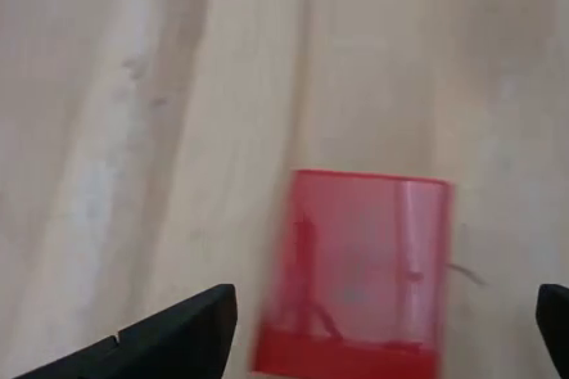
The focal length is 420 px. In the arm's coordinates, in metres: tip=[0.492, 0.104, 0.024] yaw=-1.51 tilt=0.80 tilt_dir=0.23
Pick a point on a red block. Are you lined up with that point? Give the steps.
Red block: pixel (355, 282)
Going straight down, the gripper lands at: (386, 300)
Gap right in the picture ≈ -0.006 m
Gap up in the picture ≈ 0.000 m
Picture right, in the arm's axes = (cos(yaw), sin(yaw)) = (cos(-1.51), sin(-1.51)) = (0.061, -0.998)
Picture up, in the arm's axes = (-sin(yaw), cos(yaw)) = (0.998, 0.061)
Move = gap right × picture right + gap up × picture up = -0.006 × (0.061, -0.998) + 0.000 × (0.998, 0.061) = (0.000, 0.006) m
New position = tip + move = (0.492, 0.104) + (0.000, 0.006) = (0.492, 0.110) m
Length of the move = √(0.000² + 0.006²) = 0.006 m
Lined up (within 0.02 m)? 0.006 < 0.02, so yes
